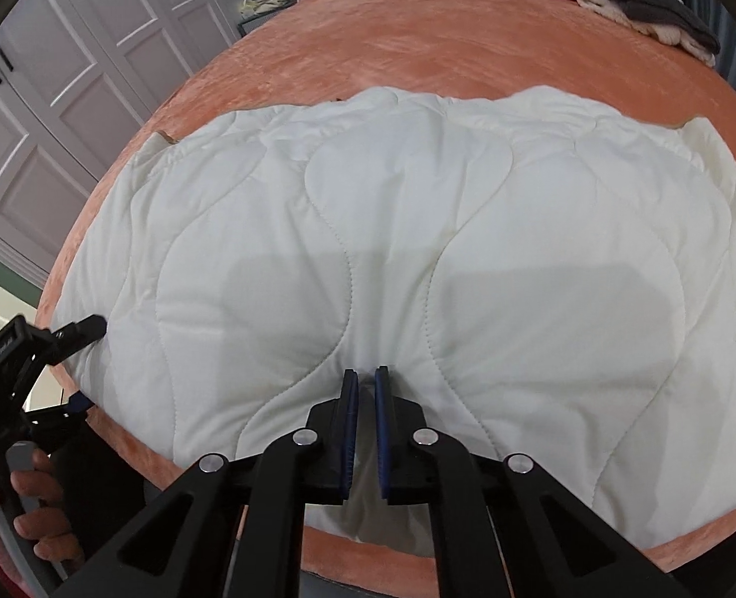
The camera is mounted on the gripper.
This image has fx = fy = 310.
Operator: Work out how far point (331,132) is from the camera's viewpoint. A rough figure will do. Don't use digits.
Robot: one hundred fifty-seven millimetres
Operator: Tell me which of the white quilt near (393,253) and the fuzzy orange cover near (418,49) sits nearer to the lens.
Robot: the white quilt
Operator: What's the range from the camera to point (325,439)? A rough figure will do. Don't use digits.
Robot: seventy-nine millimetres
